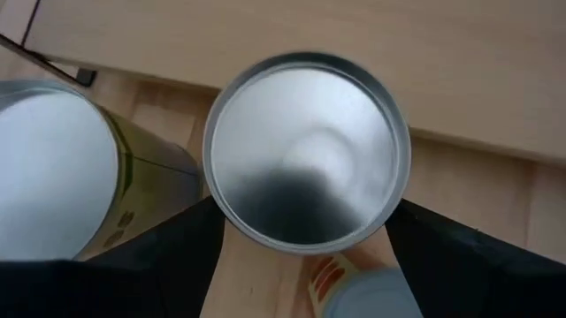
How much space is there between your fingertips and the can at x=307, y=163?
1.1 inches in a straight line.

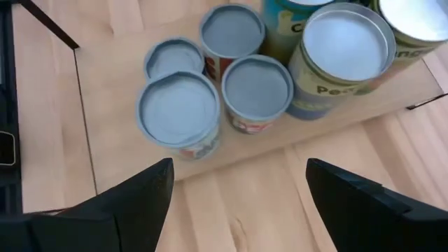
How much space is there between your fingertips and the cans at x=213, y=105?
3.2 inches in a straight line.

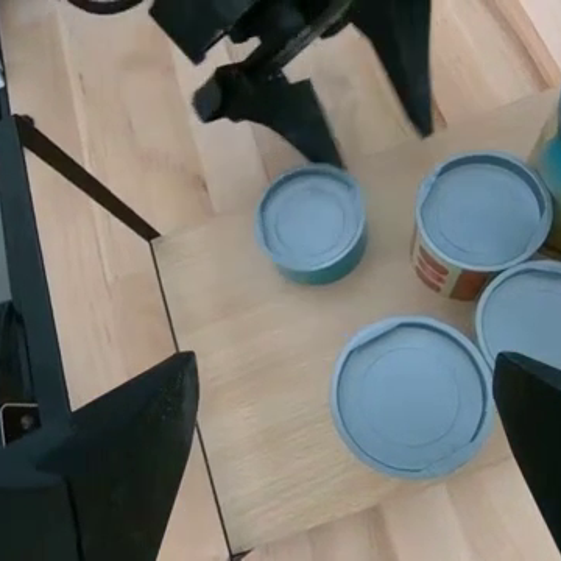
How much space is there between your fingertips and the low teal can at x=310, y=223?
7.6 inches in a straight line.

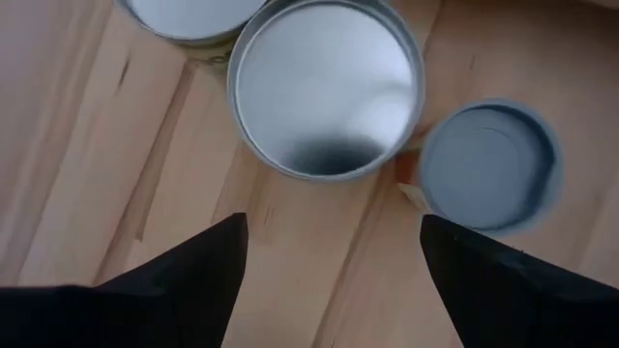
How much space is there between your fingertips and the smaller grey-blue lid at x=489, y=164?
3.3 inches in a straight line.

